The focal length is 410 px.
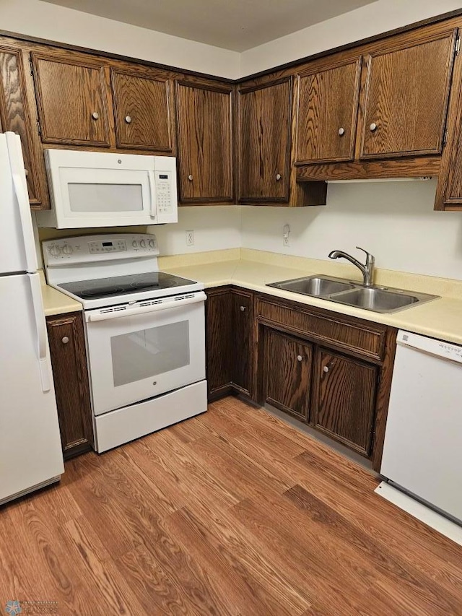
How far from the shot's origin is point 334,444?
2.32m

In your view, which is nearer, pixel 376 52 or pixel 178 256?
pixel 376 52

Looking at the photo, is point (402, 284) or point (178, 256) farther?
point (178, 256)

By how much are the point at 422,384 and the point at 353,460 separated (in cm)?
71

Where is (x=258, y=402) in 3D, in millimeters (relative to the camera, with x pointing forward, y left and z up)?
(2719, -181, -633)

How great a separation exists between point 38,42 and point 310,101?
4.74 ft

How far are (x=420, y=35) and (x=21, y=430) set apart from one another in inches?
99.4

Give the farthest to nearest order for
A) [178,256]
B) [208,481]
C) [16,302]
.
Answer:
[178,256]
[208,481]
[16,302]

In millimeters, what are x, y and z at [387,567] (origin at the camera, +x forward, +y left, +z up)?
(1596, -614, -1019)

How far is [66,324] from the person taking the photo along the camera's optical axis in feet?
6.68

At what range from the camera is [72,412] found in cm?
216

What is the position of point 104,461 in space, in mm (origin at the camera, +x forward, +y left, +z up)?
(2221, 693, -837)

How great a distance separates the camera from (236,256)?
3428 millimetres

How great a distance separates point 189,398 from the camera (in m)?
2.59

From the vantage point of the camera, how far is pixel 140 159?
238 centimetres

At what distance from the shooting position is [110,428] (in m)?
2.27

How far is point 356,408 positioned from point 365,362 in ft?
0.85

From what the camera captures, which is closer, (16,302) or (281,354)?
(16,302)

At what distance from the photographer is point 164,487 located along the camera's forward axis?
2025mm

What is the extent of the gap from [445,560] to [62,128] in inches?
105

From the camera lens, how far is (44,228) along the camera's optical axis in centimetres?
241

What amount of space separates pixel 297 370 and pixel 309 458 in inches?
19.1

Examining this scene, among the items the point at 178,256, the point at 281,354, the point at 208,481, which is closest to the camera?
the point at 208,481
